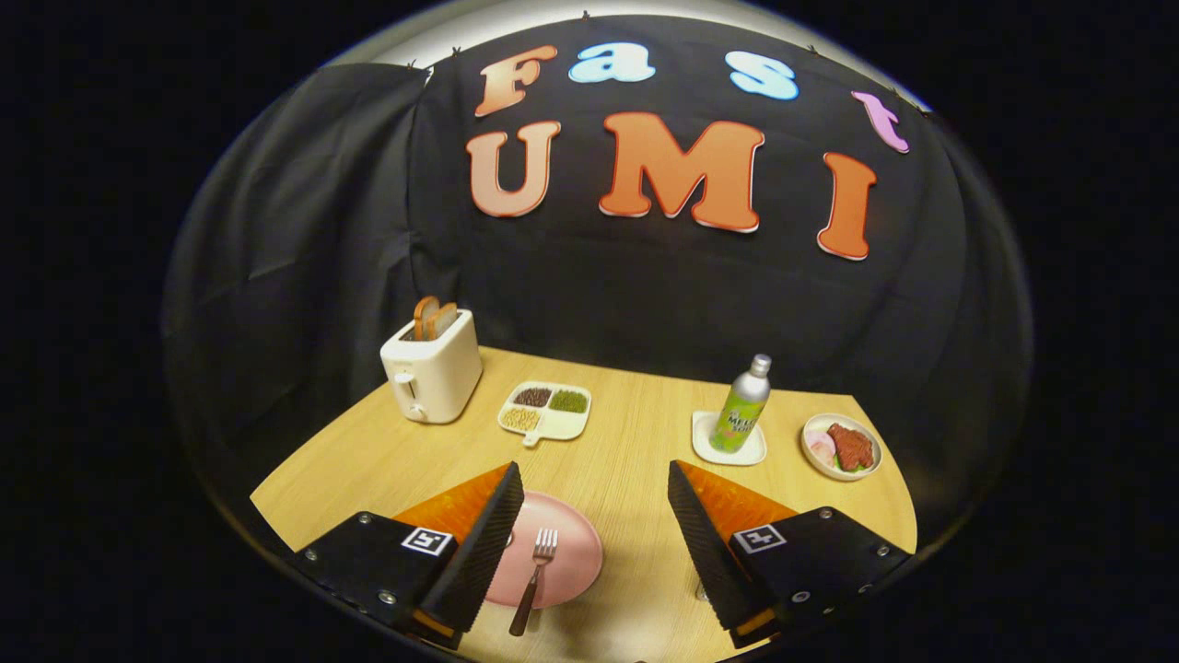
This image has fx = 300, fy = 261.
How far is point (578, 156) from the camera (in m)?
0.56
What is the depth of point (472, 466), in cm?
40.9
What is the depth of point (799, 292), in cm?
56.9
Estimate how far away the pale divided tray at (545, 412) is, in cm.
54.9
